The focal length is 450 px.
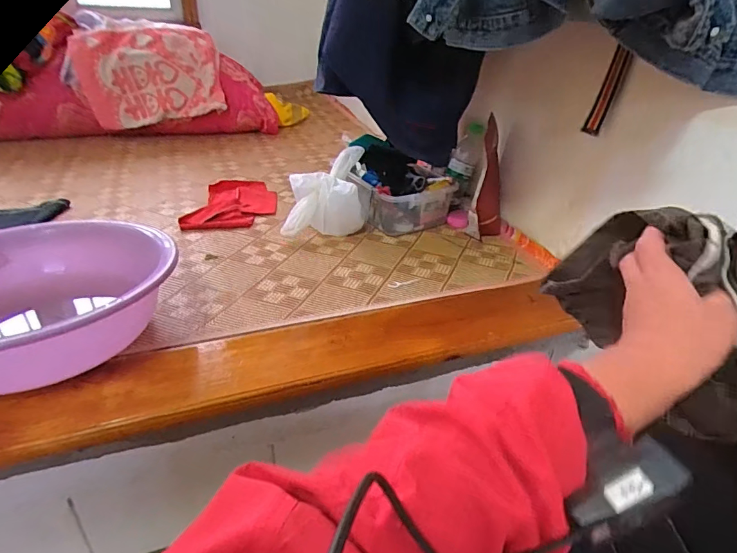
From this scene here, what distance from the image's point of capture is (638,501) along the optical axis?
0.250 metres

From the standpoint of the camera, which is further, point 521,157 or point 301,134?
point 301,134

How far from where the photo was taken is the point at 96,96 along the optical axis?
144.7 cm

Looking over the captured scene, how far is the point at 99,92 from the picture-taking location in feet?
4.819

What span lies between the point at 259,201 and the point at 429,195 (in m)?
0.428

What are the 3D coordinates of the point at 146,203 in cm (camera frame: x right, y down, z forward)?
(-52.6, -17.3, 105.9)

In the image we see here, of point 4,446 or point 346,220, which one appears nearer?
point 4,446

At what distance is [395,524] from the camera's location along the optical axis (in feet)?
0.758

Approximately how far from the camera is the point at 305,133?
5.317 ft

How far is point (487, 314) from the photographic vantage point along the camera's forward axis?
763 mm

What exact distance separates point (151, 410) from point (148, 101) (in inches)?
47.90

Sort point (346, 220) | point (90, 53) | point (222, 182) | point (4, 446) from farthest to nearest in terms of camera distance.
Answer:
point (90, 53), point (222, 182), point (346, 220), point (4, 446)

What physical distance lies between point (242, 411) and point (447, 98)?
70.2 centimetres

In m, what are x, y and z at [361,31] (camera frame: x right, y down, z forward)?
(-0.013, -0.421, 0.767)

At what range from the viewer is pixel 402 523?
23.2 cm

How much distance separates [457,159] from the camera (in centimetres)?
105.6

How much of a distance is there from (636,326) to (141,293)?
0.550m

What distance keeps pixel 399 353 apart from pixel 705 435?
0.394m

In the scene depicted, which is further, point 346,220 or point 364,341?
point 346,220

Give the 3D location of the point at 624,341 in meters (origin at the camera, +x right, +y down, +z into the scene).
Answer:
(0.194, 0.049, 0.339)

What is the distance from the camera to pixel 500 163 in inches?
39.35

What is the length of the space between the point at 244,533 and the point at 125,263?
0.855 m

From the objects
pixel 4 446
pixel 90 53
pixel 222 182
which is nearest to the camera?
pixel 4 446
